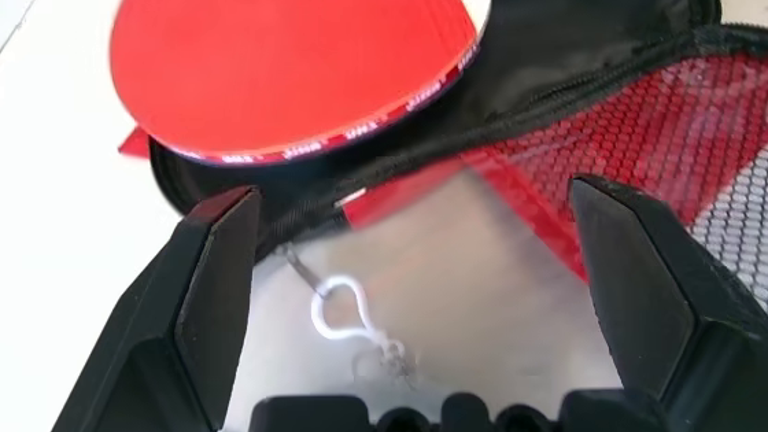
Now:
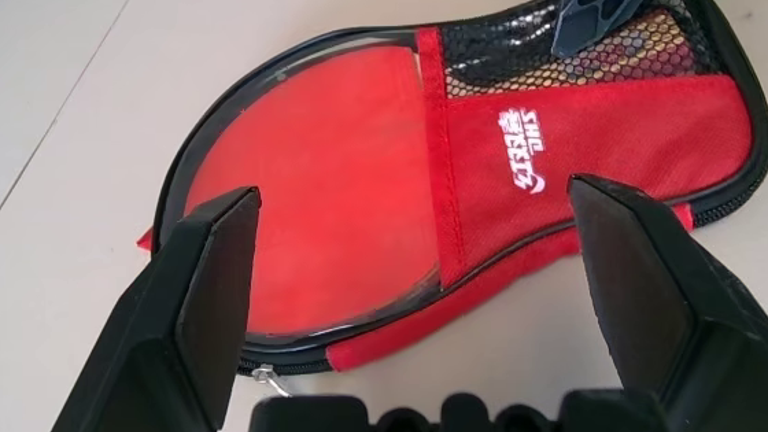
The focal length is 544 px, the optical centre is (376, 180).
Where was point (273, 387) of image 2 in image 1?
[289, 268]
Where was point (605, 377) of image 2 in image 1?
hidden
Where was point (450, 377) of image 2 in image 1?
[464, 250]
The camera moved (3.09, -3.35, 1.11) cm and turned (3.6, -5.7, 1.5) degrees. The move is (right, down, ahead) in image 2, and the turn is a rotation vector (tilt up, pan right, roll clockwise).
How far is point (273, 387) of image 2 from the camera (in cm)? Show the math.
Same point in image 1: (289, 268)
Lens distortion: small
Corrected for the turn = (289, 268) rotated by (-3.6, 5.7, -1.5) degrees = (346, 304)
Shift in y = 304 - 387 = -83 px
Pixels from centre = 304 - 180 = 124 px
Depth = (focal length * move down - pixels from centre * move ahead) / shift = (544 * (-3.35) - 124 * 1.11) / (-83) = (-1822.4 - 137.64) / (-83) = -1960.04 / (-83) = 23.6 cm
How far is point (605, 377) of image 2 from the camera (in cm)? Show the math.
Same point in image 1: hidden, so can't triangulate
Estimated depth ~ 18.3 cm
